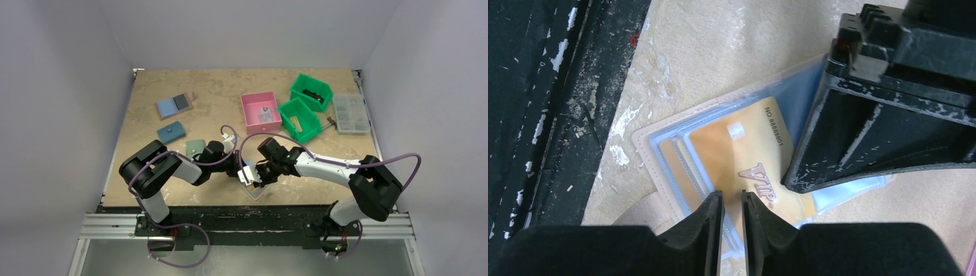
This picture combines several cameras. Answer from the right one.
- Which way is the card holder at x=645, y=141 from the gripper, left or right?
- left
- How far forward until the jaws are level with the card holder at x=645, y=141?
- 3.6 centimetres
